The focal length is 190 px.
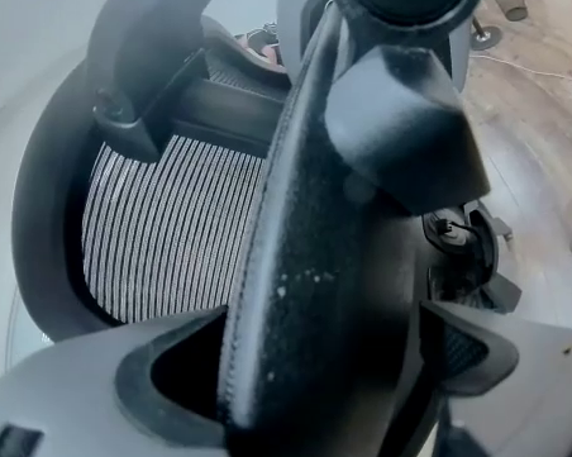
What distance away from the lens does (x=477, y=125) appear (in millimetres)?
614

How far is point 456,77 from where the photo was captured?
0.281ft

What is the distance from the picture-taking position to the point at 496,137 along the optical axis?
522 millimetres

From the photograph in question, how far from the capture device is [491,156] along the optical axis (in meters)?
0.550
